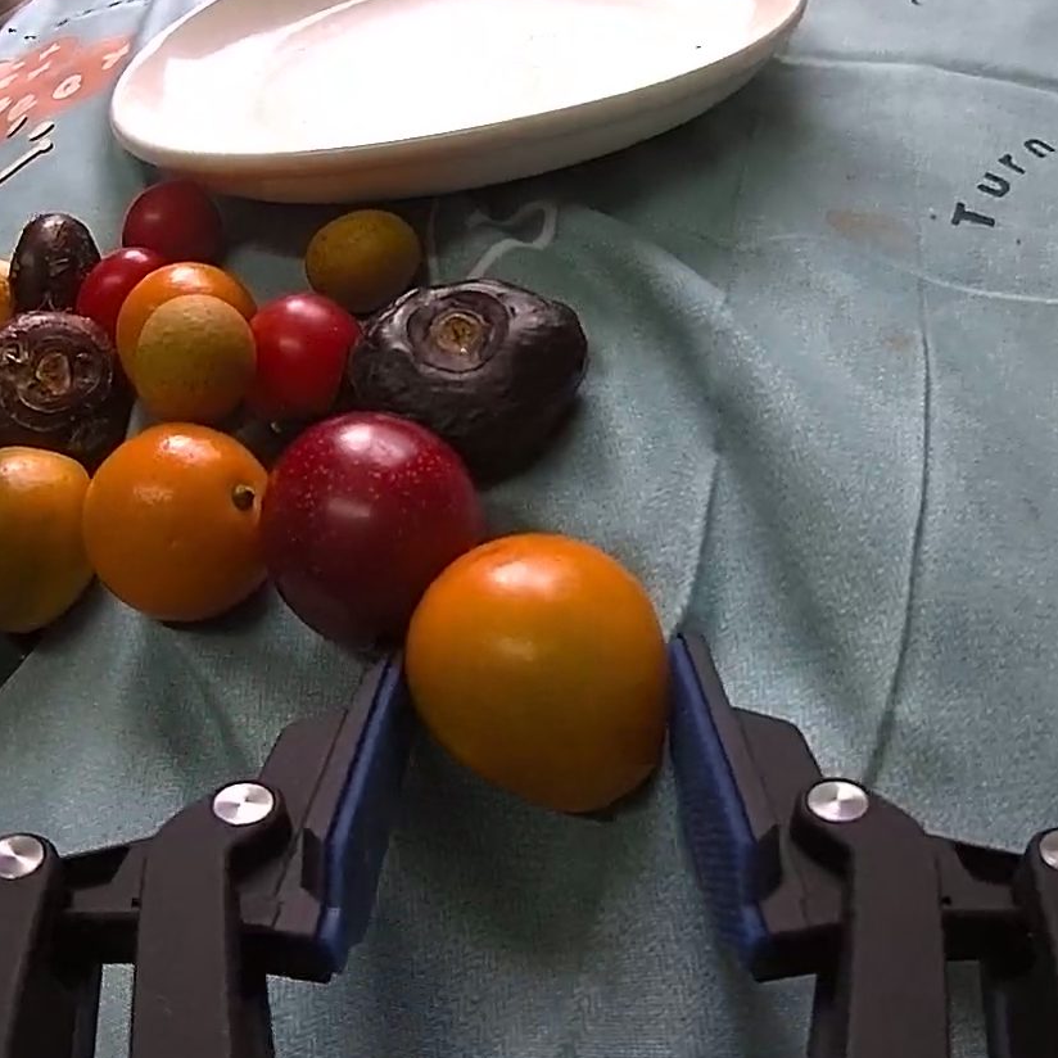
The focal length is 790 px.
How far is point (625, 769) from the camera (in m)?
0.104
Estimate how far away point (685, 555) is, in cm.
13.6
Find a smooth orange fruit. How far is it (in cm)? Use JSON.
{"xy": [536, 650], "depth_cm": 10.1}
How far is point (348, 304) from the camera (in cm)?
19.0
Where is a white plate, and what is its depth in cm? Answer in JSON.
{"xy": [485, 48], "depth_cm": 27.3}
